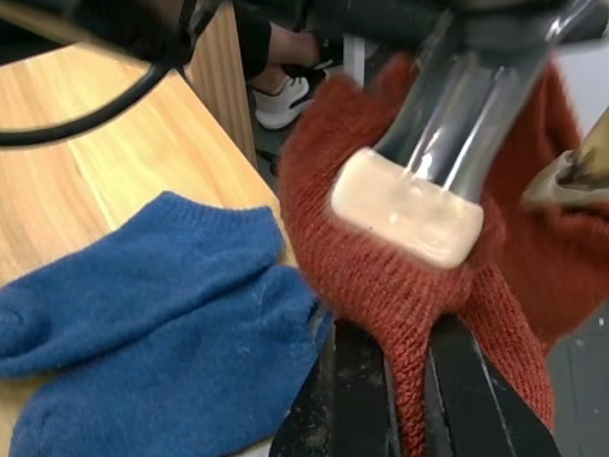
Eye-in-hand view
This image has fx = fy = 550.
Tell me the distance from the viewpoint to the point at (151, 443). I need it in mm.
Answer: 262 millimeters
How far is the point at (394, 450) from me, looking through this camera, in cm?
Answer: 6.0 centimeters
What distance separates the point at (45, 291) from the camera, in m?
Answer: 0.317 meters
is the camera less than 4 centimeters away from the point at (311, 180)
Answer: No
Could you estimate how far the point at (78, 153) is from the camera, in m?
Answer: 0.410 meters
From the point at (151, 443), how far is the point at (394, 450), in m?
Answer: 0.232 meters
